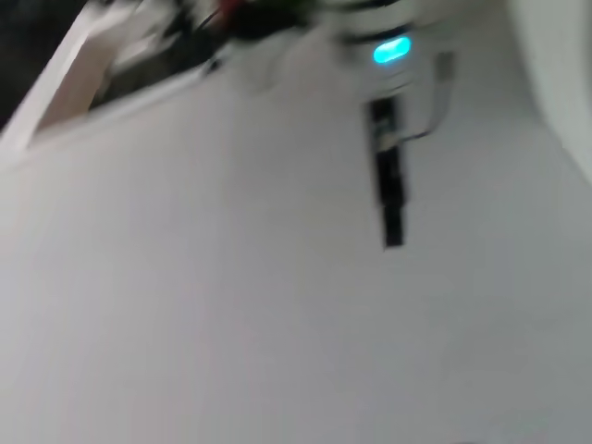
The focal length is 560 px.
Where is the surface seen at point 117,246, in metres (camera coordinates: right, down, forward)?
(-0.153, 0.020, 0.503)

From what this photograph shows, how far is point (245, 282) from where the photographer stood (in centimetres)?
40.3

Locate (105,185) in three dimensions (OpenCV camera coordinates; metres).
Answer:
(-0.190, -0.040, 0.584)

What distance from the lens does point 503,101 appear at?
1.350ft

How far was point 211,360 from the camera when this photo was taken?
36.8 cm

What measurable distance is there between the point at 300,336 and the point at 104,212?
286mm

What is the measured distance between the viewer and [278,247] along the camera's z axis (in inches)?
16.23

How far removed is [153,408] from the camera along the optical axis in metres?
0.36

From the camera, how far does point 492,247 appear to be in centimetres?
33.4

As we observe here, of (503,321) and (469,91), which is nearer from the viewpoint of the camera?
(503,321)

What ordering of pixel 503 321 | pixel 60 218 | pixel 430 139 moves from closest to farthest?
pixel 503 321 < pixel 430 139 < pixel 60 218

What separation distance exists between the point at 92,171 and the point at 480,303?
0.45 meters

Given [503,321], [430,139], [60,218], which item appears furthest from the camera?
[60,218]

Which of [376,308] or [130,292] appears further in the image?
[130,292]

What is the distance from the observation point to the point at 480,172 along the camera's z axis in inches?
14.80

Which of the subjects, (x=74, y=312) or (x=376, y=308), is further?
(x=74, y=312)

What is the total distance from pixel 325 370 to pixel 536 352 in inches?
4.46

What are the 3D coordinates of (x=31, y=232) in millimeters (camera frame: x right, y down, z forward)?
(-264, 8, 583)

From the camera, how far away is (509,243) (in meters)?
0.33

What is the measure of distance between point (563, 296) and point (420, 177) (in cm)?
13.3

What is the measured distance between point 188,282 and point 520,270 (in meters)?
0.24

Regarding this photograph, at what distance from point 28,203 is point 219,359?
1.239 ft

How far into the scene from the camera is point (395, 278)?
0.35 metres
